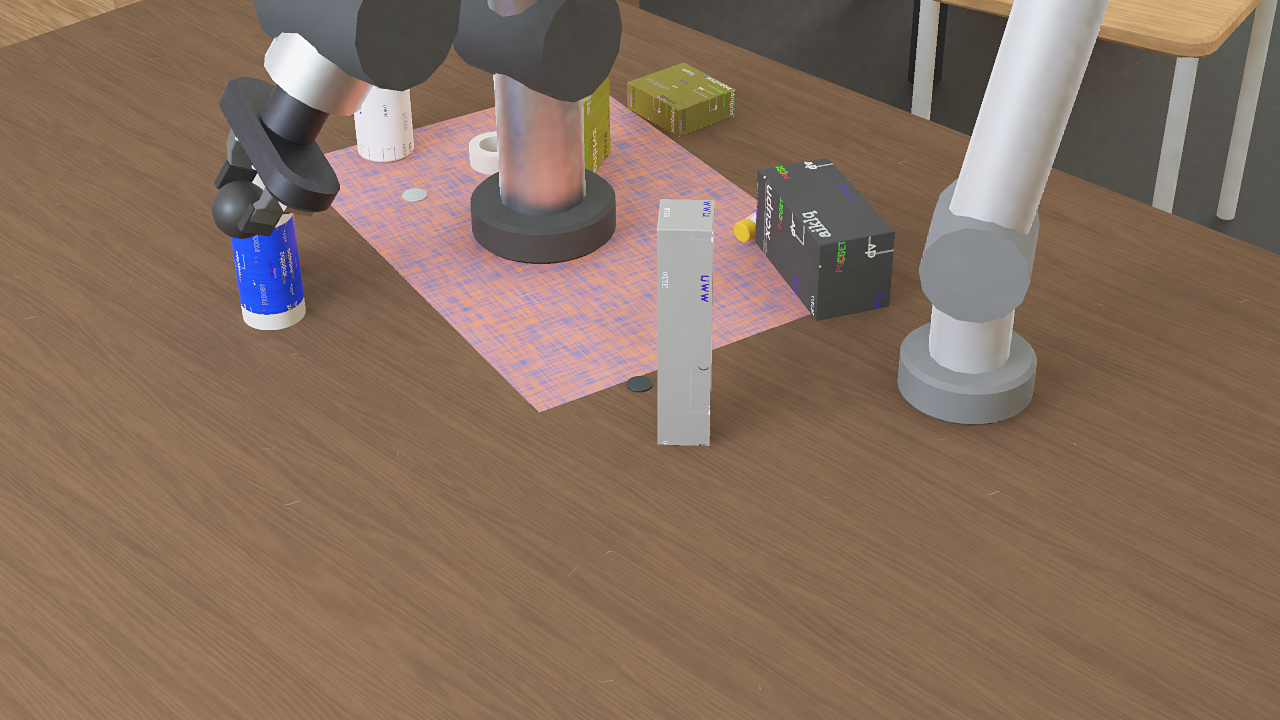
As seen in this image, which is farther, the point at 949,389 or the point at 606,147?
the point at 606,147

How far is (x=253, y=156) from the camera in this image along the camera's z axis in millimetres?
1303

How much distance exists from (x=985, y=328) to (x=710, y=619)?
0.32 meters

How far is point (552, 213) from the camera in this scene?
1.59m

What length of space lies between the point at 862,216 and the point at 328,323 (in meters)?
0.45

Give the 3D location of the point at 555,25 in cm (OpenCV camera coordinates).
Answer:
(-6.7, -26.5, 146.7)

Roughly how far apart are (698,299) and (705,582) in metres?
0.20

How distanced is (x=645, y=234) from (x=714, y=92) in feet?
0.77

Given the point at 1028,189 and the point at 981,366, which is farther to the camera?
the point at 981,366

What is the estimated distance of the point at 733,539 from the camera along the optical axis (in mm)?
1282

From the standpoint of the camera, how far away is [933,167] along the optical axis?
68.06 inches

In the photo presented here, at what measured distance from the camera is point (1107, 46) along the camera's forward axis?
138.97 inches

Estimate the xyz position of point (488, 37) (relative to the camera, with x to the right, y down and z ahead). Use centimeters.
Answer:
(-12.3, -26.2, 150.2)

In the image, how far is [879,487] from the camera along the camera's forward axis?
1329 millimetres

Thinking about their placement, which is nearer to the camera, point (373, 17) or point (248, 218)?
point (373, 17)

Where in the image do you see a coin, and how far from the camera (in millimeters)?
(639, 384), 1435 millimeters

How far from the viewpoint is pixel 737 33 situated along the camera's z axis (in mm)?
3591

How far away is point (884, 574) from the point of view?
125.0 cm
